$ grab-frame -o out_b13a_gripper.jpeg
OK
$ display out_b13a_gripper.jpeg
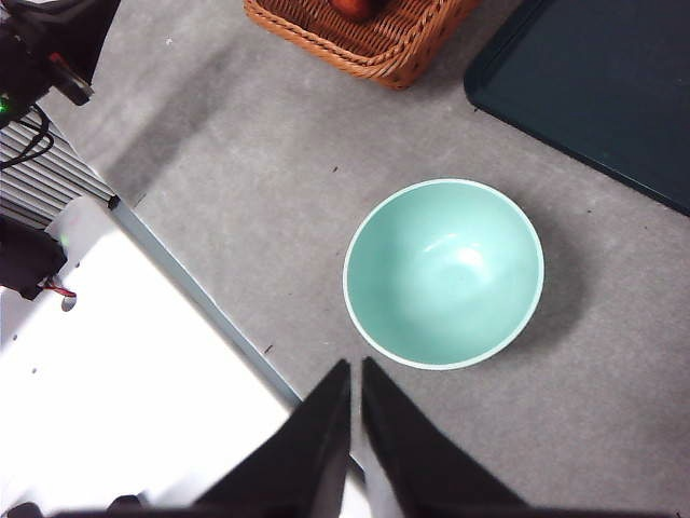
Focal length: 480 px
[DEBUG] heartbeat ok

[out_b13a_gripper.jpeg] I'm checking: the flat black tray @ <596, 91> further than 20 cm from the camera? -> yes
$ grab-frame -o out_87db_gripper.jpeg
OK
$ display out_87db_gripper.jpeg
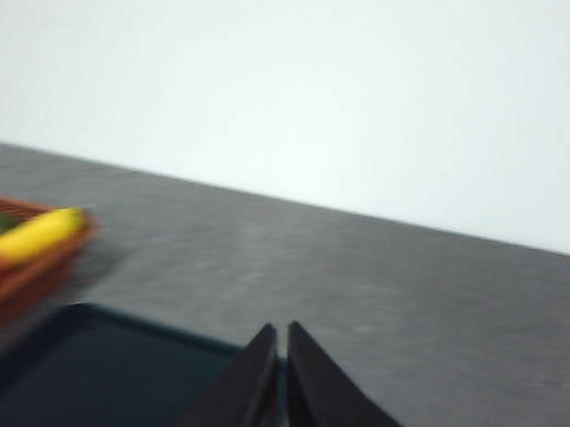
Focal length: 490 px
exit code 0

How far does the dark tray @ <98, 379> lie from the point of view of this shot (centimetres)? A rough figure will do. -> 44 cm
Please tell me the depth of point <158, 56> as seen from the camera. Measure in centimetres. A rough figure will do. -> 78 cm
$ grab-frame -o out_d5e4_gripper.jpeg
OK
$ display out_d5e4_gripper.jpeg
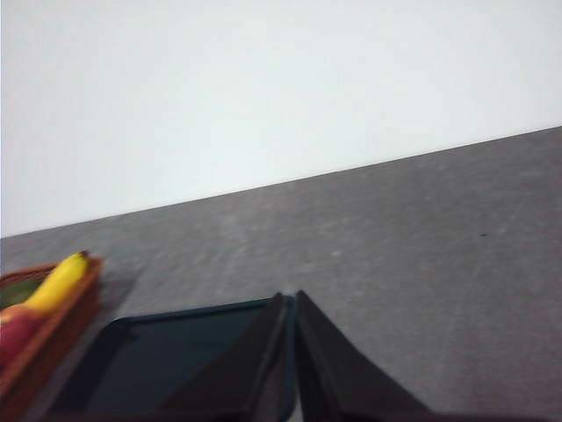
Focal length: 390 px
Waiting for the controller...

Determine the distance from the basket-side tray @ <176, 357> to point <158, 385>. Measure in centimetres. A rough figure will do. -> 4 cm
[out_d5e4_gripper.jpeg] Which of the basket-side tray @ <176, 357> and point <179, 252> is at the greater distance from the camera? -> point <179, 252>
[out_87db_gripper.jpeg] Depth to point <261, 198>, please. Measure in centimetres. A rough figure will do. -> 81 cm
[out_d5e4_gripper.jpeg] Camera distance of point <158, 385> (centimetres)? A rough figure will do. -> 41 cm
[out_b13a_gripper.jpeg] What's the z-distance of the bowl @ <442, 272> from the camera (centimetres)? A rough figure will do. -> 34 cm
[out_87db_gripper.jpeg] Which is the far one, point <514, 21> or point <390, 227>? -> point <390, 227>
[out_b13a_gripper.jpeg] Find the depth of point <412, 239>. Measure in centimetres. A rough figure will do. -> 34 cm
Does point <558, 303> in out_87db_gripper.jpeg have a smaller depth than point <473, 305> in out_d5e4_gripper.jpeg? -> no
